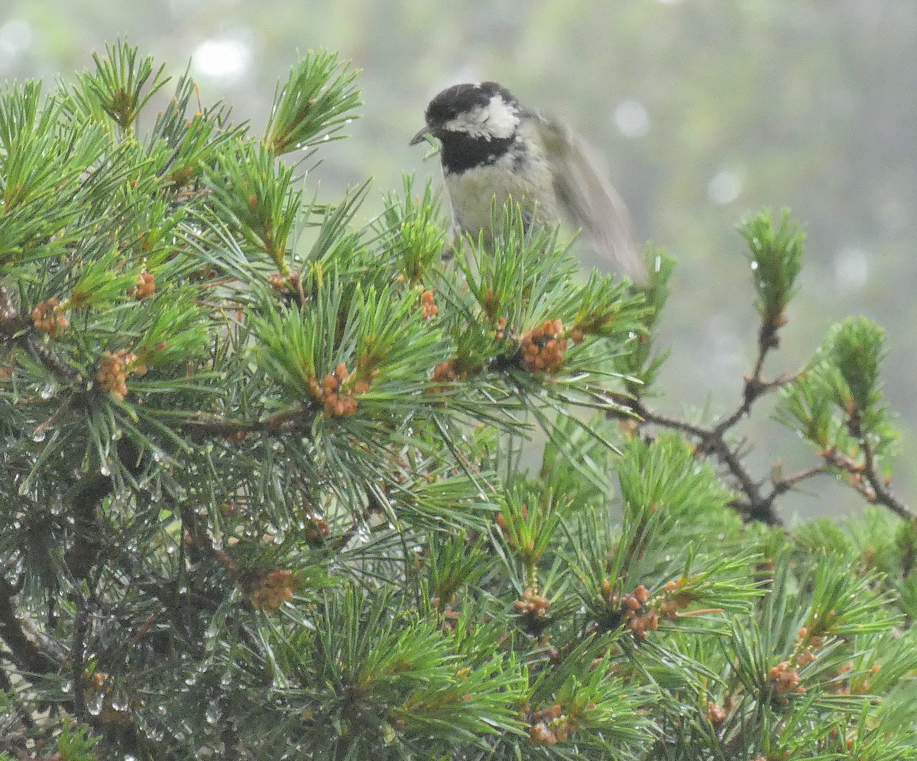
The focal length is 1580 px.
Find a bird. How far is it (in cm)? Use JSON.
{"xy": [523, 172], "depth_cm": 37.2}
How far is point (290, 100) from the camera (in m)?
0.24
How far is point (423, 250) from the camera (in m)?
0.23
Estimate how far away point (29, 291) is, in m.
0.21
